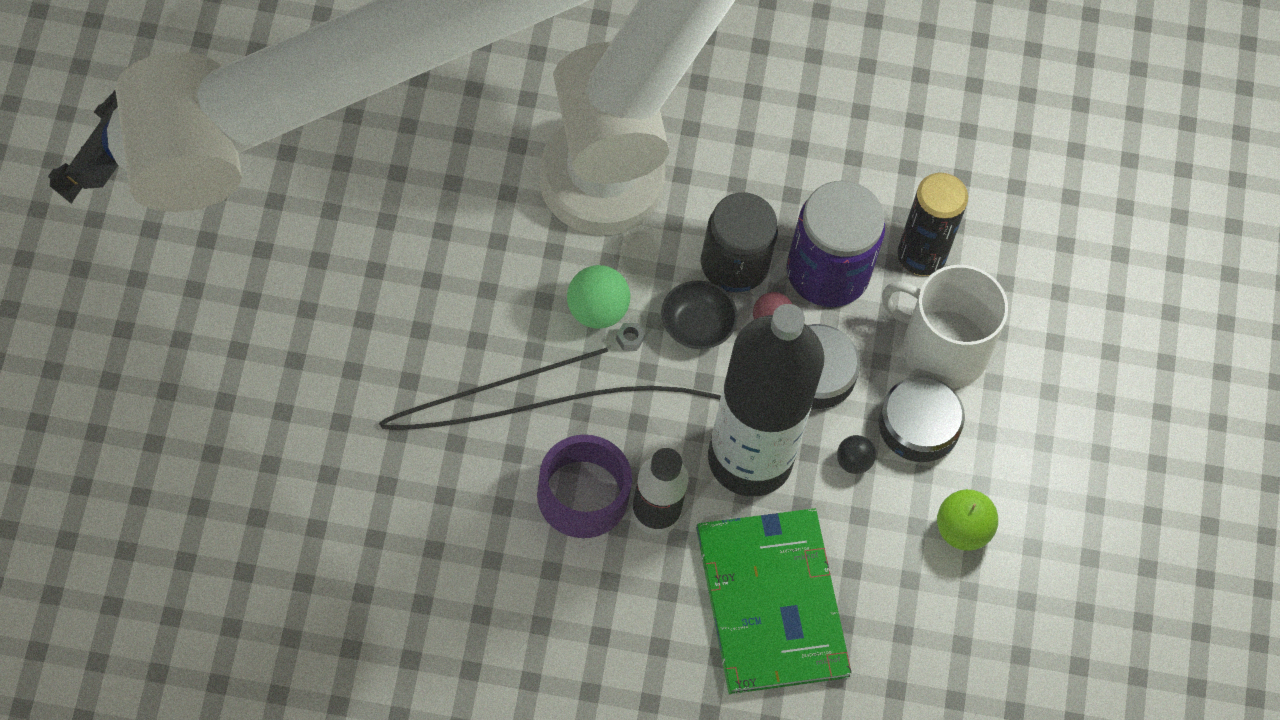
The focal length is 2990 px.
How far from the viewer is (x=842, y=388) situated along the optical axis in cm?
305.2

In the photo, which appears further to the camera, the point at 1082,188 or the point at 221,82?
the point at 1082,188

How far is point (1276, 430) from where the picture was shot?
3109mm

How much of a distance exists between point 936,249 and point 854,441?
23.1cm

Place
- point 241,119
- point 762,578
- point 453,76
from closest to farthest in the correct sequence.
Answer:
point 241,119 < point 762,578 < point 453,76

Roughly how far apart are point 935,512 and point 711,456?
0.236 m

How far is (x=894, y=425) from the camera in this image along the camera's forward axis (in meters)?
3.037

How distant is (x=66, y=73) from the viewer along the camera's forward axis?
10.439 feet

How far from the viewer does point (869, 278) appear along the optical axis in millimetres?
3115

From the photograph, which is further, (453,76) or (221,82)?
(453,76)

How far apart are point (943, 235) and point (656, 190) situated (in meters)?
0.305

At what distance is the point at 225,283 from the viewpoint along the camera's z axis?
3.086 meters

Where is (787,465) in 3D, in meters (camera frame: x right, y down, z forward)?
(0.147, 0.105, 2.989)

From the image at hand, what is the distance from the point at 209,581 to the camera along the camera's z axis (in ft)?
9.644

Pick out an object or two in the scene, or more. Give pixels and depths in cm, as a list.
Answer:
- jar (836,244): 302.3 cm

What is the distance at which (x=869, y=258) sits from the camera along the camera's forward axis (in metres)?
3.050

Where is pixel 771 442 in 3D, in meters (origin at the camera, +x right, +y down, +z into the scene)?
(0.128, 0.080, 2.911)

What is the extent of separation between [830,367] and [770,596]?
0.833 feet
